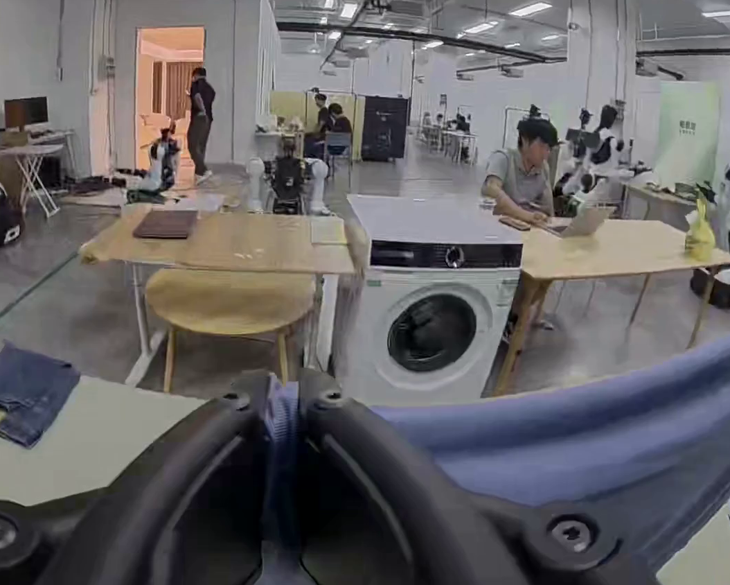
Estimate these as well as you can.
(1) Depth to the surface at x=579, y=223, please. Use metres.
Solution: 1.80 meters
(2) Kindly provide the distance between the surface at x=579, y=223 and the surface at x=490, y=222. Use metres.
Solution: 0.61 meters
(3) Estimate depth: the surface at x=105, y=373. Use metres.
Solution: 1.61 meters
(4) Camera-wise, the surface at x=424, y=101 or the surface at x=29, y=222, which is closer?
Solution: the surface at x=29, y=222
